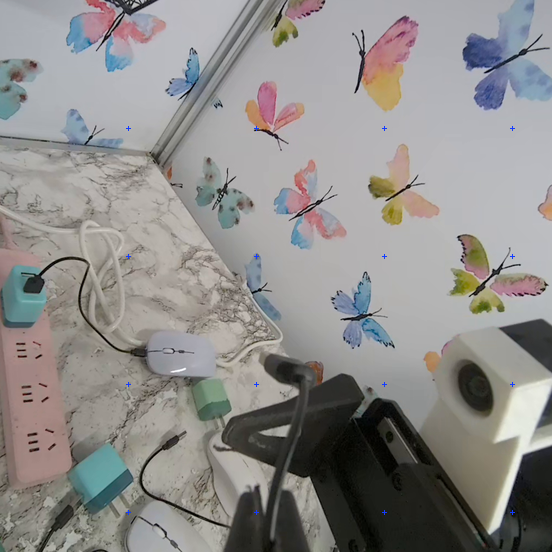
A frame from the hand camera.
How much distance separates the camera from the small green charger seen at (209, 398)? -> 0.49 meters.
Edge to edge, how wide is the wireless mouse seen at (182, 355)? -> 0.06 meters.
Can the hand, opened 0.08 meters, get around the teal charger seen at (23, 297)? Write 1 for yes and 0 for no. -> 1
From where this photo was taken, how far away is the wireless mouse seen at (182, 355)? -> 0.50 meters.
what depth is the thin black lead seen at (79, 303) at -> 0.45 meters.
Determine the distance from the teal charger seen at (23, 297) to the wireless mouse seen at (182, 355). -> 0.21 meters.
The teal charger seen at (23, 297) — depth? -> 0.33 meters.
